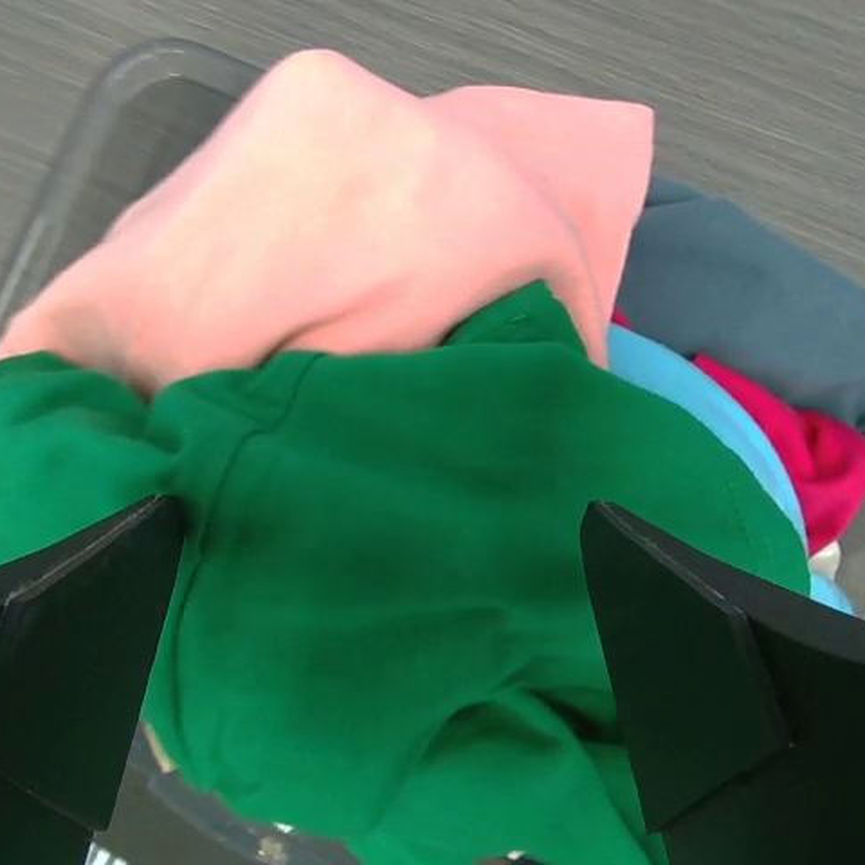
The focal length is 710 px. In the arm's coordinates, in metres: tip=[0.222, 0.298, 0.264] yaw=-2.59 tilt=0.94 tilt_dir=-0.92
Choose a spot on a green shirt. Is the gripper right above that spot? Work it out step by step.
Green shirt: pixel (422, 541)
Going straight down, the gripper lands at: (387, 512)
Error right in the image ≈ 0.009 m
Error up in the image ≈ -0.007 m
Image right, in the arm's axes = (cos(yaw), sin(yaw)) = (cos(-2.59), sin(-2.59)) = (-0.852, -0.524)
Image up, in the arm's axes = (-sin(yaw), cos(yaw)) = (0.524, -0.852)
Move = error right × image right + error up × image up = 0.009 × (-0.852, -0.524) + (-0.007) × (0.524, -0.852) = (-0.011, 0.001) m
Goal = tip + move = (0.222, 0.298) + (-0.011, 0.001) = (0.211, 0.299) m
Length of the move = √((-0.011)² + 0.001²) = 0.011 m
Lined up (within 0.02 m)? 0.011 < 0.02, so yes
